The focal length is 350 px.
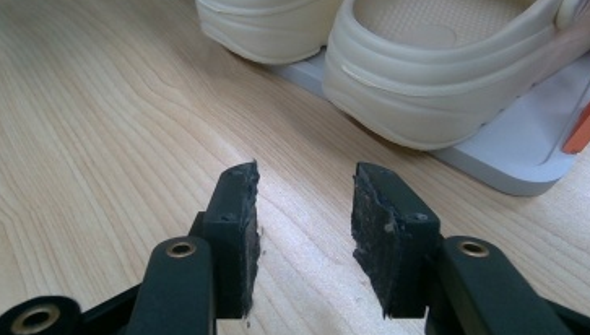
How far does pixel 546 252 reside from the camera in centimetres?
16.1

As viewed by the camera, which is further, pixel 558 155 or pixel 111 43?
pixel 111 43

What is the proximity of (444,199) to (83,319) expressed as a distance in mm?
163

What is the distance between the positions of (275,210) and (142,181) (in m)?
0.076

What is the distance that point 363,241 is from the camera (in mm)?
99

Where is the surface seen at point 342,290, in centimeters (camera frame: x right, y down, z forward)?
(2.0, 5.3, 15.3)

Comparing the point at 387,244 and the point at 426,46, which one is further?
the point at 426,46

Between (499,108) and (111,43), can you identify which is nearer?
(499,108)

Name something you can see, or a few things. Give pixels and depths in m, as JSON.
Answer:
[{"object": "pale wood-grain table", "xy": [56, 142], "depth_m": 0.207}, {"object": "dotted footbed", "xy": [421, 17], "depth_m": 0.196}]

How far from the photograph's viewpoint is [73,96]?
0.754ft

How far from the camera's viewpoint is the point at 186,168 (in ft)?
0.633

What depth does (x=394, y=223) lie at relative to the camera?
0.254 feet

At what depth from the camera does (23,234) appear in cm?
17.1

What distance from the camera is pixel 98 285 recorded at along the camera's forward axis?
0.156 metres

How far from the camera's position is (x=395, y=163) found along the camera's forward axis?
0.630 ft

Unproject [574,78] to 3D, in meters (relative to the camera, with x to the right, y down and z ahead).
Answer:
(0.160, -0.051, 0.210)

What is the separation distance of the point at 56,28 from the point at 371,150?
0.888ft

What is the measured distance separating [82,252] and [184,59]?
5.79 inches
